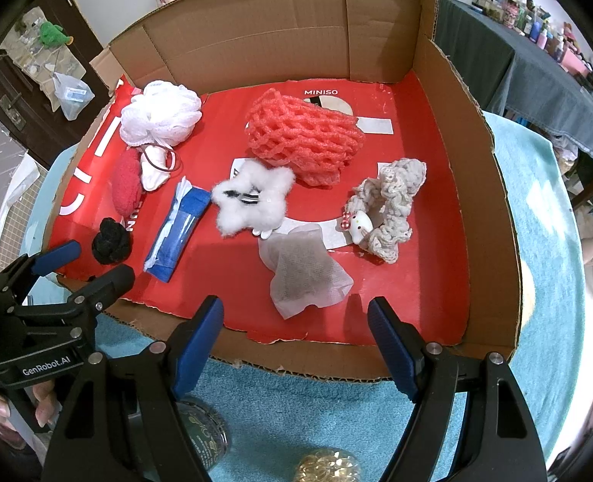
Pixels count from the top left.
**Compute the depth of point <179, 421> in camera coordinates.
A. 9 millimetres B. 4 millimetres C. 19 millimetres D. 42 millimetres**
D. 42 millimetres

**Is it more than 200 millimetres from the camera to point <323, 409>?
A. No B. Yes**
A. No

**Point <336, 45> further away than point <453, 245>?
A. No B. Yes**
B. Yes

